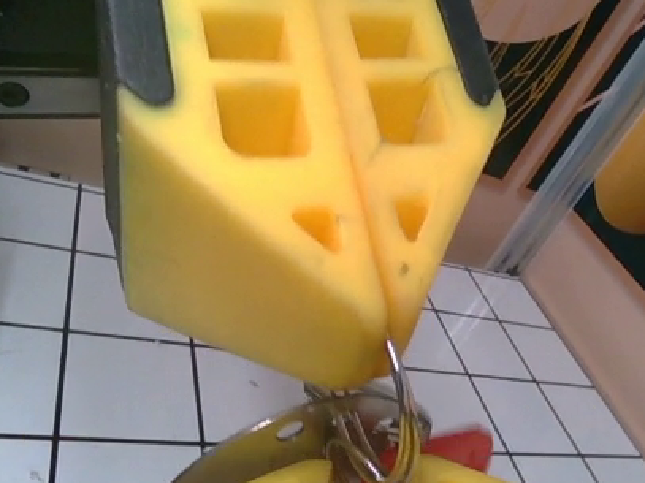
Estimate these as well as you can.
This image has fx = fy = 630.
**How far off is the spot at <159, 243> from whoever took this picture? Use millimeters. Just the number.**
76

**Using depth, how far is the spot at <46, 168> from the spot at <159, 243>? Use millimeters. Just the number.**
703

**I want the one farther from the camera, the spot at <289, 287> or the spot at <18, 460>.**
spot at <18, 460>

**Find the depth of the spot at <504, 401>. Use millimeters. Just the number.**
651

**Tell me the distance from the viewpoint to the spot at <433, 212>. Use millimeters. Just the number.**
75

**What's the camera's distance to the spot at <46, 168>? Use millimeters. Just the number.**
713

